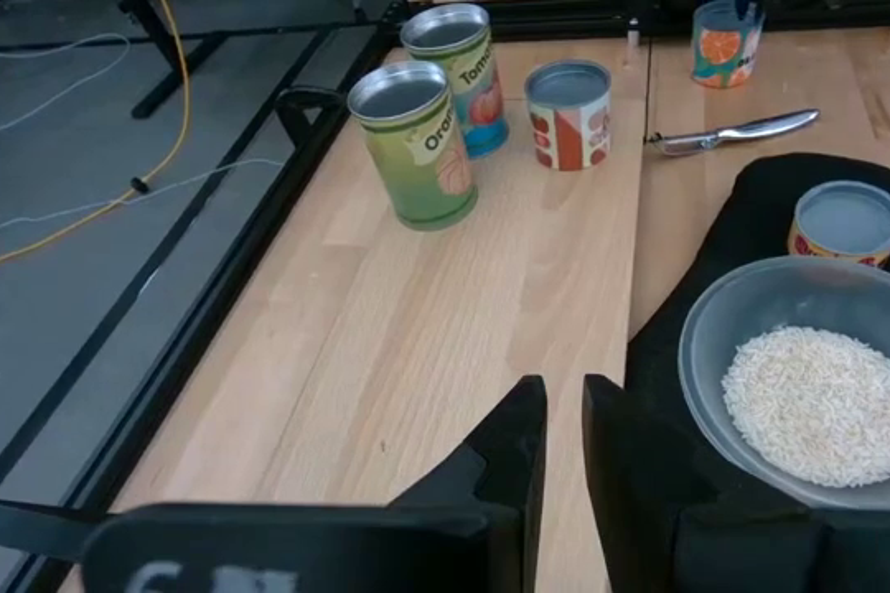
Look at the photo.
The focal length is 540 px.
Question: If your gaze crosses the photo side to side and lands on the orange-patterned can seen at (852, 223) earlier than the green-labelled can seen at (401, 107), which edge is it heading toward, left or right?
Answer: left

Question: Suppose the utensil seen at (683, 145) is to be moved into the orange-patterned can seen at (852, 223)'s column of the photo. Is the needed shift toward the left?
Answer: no

Question: Does a tool sliding straight from the utensil seen at (683, 145) to the green-labelled can seen at (401, 107) move toward the image's right edge?
Answer: no

